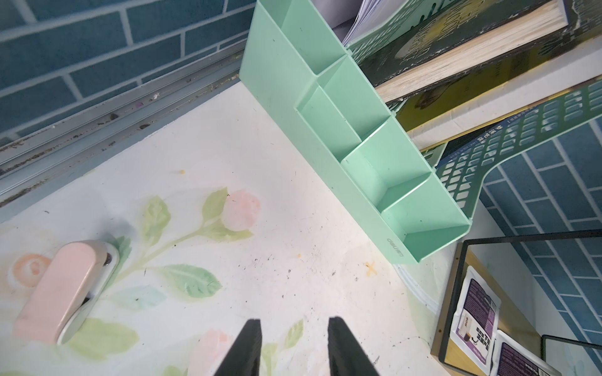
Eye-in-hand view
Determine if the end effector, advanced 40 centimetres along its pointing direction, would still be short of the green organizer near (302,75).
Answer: no
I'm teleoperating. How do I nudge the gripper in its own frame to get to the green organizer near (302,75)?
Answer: right by 0.8 centimetres, up by 9.9 centimetres and forward by 17.8 centimetres
